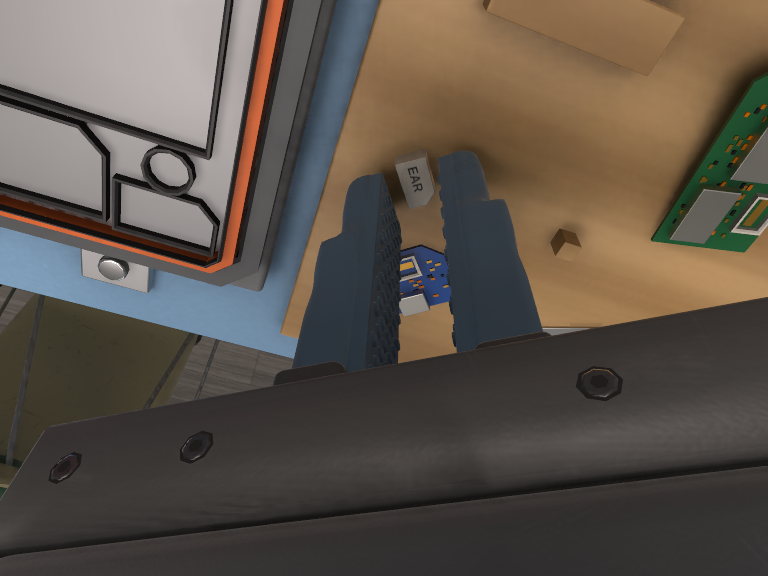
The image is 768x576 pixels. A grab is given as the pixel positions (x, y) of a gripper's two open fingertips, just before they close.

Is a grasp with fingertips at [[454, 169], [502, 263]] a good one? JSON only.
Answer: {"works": false, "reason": "slips"}

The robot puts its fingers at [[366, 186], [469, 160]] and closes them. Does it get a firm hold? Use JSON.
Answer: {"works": true}

